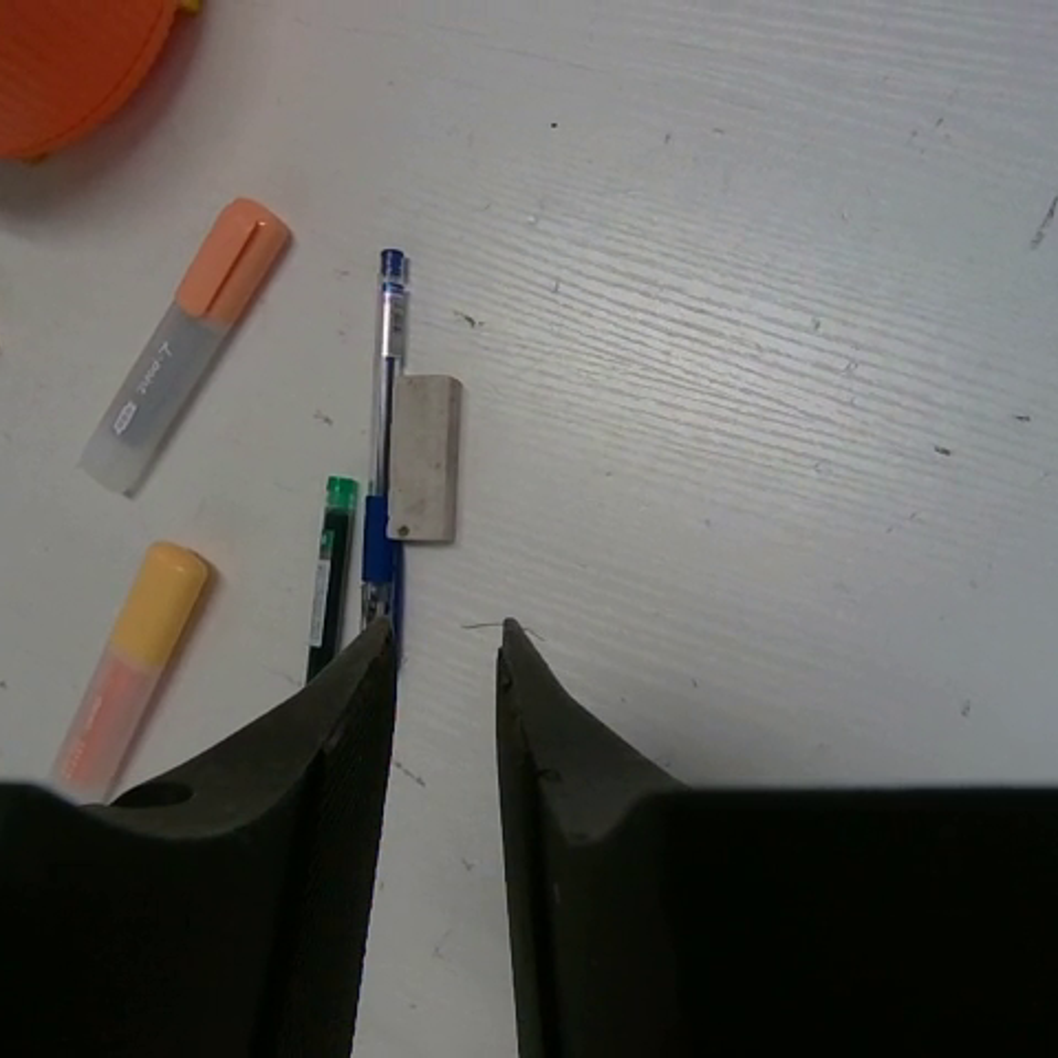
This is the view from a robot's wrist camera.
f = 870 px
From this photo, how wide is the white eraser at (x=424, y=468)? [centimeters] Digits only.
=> 2.3
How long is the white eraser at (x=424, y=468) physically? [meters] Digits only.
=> 0.055
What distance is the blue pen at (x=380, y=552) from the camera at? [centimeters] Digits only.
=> 29.3
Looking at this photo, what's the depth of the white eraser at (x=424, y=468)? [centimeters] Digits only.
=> 28.6
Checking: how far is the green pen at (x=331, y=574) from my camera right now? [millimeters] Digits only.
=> 299
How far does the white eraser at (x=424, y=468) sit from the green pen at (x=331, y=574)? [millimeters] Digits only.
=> 50
